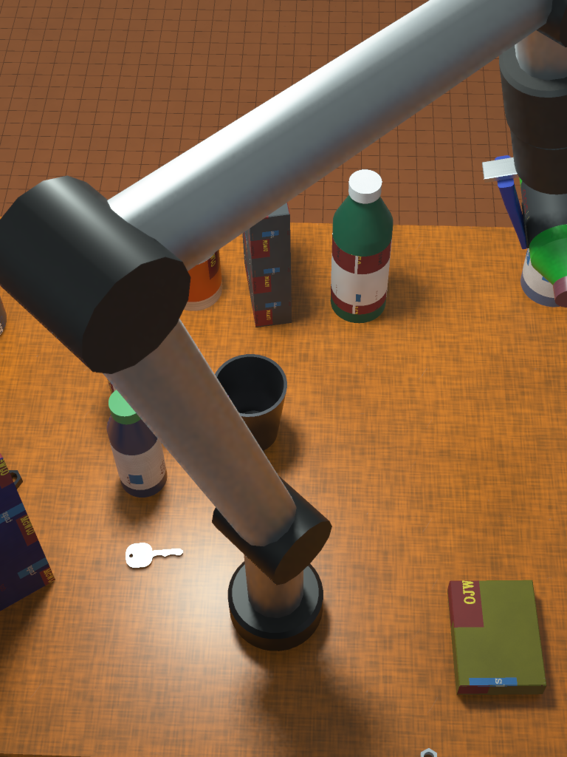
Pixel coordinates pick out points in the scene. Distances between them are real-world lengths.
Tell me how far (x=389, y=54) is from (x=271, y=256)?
1.649 feet

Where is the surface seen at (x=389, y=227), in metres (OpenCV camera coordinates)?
(0.100, -0.142, 1.092)

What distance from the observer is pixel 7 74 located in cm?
230.0

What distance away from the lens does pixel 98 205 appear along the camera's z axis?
51.3 cm

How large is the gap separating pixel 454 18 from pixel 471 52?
20 mm

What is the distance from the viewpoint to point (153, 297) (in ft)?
1.672

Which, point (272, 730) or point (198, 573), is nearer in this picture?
point (272, 730)

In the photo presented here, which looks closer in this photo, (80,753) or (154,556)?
(80,753)

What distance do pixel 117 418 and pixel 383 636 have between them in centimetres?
29.5

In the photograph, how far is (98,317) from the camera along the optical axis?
1.603 feet

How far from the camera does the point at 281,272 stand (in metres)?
1.120

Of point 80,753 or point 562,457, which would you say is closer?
point 80,753

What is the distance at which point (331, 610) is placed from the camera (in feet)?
3.329

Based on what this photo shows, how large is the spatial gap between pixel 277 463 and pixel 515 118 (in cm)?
43.1

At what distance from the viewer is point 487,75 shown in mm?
2277

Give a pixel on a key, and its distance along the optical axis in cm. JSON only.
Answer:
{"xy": [146, 555], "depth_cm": 104.2}

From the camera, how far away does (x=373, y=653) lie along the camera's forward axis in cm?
99.2

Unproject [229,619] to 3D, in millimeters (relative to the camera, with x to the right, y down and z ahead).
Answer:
(-47, 209, 1012)
